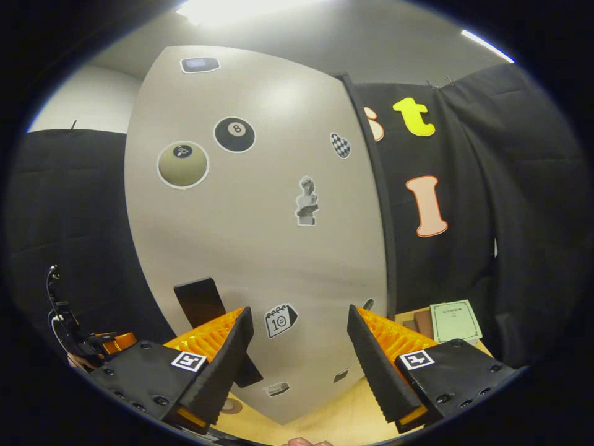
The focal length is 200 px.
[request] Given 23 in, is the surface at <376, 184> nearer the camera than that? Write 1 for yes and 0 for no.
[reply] 1
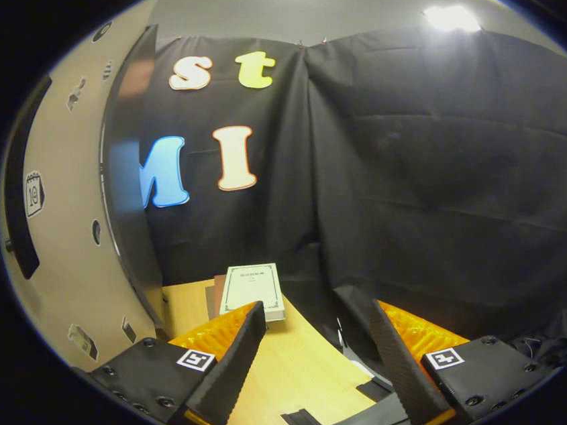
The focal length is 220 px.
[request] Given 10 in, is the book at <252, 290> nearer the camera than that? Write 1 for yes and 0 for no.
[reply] 0
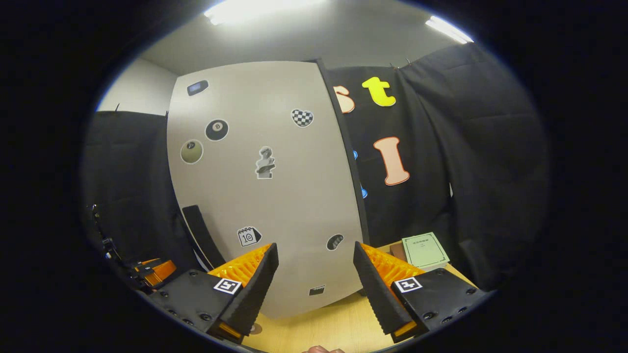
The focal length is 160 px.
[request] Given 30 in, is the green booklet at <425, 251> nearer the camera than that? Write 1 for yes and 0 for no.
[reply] 1
